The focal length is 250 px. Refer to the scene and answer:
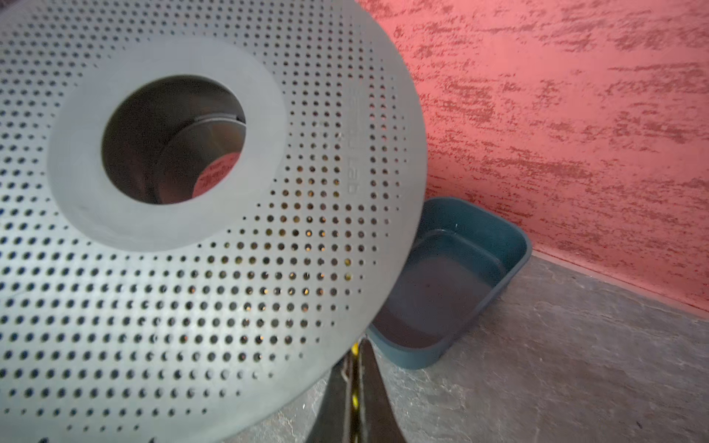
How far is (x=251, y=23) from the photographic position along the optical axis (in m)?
0.114

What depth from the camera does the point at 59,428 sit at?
2.79 inches

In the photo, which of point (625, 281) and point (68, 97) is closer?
point (68, 97)

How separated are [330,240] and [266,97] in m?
0.063

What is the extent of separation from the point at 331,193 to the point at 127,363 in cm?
8.1

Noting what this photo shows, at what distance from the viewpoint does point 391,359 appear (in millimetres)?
281

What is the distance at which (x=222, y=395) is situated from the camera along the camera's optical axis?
76mm

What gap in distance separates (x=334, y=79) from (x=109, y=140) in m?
0.095

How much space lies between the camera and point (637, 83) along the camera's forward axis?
251mm

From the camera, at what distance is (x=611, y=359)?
26.9 cm

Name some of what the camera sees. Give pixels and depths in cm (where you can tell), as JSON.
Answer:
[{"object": "perforated flange", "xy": [191, 288], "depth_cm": 8.4}, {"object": "yellow cable", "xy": [355, 398]}, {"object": "blue tray", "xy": [510, 245], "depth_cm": 35.0}]

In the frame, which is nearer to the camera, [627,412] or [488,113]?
[627,412]

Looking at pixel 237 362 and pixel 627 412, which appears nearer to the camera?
pixel 237 362

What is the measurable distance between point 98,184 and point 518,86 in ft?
1.327

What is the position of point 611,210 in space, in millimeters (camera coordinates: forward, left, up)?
(318, -335, 5)

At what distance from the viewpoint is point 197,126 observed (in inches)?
5.14

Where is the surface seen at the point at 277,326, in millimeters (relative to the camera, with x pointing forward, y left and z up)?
(80, 24, -34)

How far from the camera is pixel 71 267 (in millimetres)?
84
